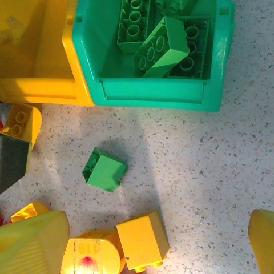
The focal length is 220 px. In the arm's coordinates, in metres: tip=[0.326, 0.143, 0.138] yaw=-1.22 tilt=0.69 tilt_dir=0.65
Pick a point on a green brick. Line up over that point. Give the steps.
Green brick: pixel (104, 170)
Going straight down, the gripper lands at: (190, 200)
Gap right in the image ≈ -0.077 m
Gap up in the image ≈ 0.029 m
Image right, in the arm's axes = (cos(yaw), sin(yaw)) = (cos(-1.22), sin(-1.22)) = (0.344, -0.939)
Image up, in the arm's axes = (-sin(yaw), cos(yaw)) = (0.939, 0.344)
Move = gap right × image right + gap up × image up = -0.077 × (0.344, -0.939) + 0.029 × (0.939, 0.344) = (0.001, 0.082) m
New position = tip + move = (0.326, 0.143) + (0.001, 0.082) = (0.327, 0.225) m
Distance to move = √(0.001² + 0.082²) = 0.082 m
Already lined up (within 0.02 m)? 0.082 ≥ 0.02, so no
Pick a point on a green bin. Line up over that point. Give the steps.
Green bin: pixel (154, 94)
Going straight down, the gripper lands at: (190, 200)
Gap right in the image ≈ -0.023 m
Gap up in the image ≈ 0.094 m
Image right, in the arm's axes = (cos(yaw), sin(yaw)) = (cos(-1.22), sin(-1.22)) = (0.344, -0.939)
Image up, in the arm's axes = (-sin(yaw), cos(yaw)) = (0.939, 0.344)
Move = gap right × image right + gap up × image up = -0.023 × (0.344, -0.939) + 0.094 × (0.939, 0.344) = (0.080, 0.054) m
New position = tip + move = (0.326, 0.143) + (0.080, 0.054) = (0.406, 0.197) m
Distance to move = √(0.080² + 0.054²) = 0.097 m
Already lined up (within 0.02 m)? 0.097 ≥ 0.02, so no
